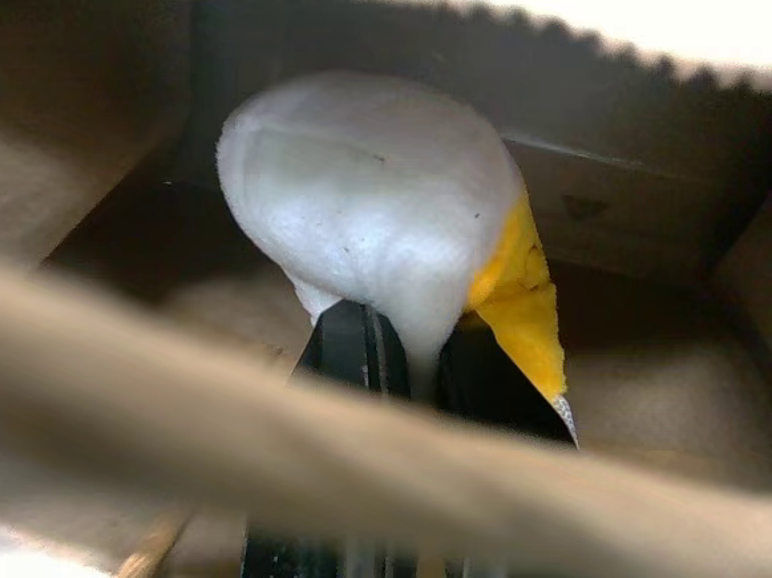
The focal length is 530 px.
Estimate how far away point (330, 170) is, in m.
0.075
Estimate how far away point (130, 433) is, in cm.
7.2
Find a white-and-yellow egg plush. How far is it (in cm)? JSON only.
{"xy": [383, 193], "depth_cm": 7.1}
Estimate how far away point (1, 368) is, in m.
0.077
